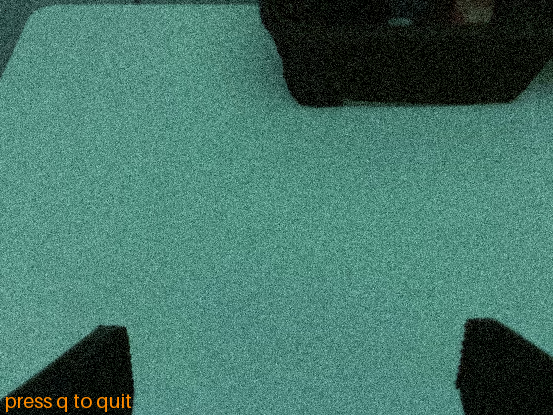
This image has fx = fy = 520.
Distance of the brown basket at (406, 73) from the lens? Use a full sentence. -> Looking through the camera, the brown basket at (406, 73) is about 0.493 m away.
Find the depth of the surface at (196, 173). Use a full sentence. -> The surface at (196, 173) has a depth from the camera of 0.480 m.
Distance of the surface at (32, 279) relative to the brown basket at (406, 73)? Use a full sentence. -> The distance separating the brown basket at (406, 73) and the surface at (32, 279) is roughly 0.368 m.
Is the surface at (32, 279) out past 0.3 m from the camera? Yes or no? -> yes
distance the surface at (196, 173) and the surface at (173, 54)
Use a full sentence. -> A straight line from the surface at (196, 173) to the surface at (173, 54) would be 0.181 m long.
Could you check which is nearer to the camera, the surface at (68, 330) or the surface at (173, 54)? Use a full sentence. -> The nearer to the camera, of the surface at (68, 330) and the surface at (173, 54), is the surface at (68, 330).
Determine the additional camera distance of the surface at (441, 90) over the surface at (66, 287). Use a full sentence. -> The depth of the surface at (441, 90) exceeds that of the surface at (66, 287) by 0.113 m.
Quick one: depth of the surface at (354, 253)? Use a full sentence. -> The range from the camera to the surface at (354, 253) is 0.431 m.
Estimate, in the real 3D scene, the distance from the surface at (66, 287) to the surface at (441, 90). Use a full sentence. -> The actual distance between the surface at (66, 287) and the surface at (441, 90) is close to 0.383 m.
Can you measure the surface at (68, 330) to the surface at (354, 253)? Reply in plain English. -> Straight-line distance, the surface at (68, 330) to the surface at (354, 253): 0.225 m.
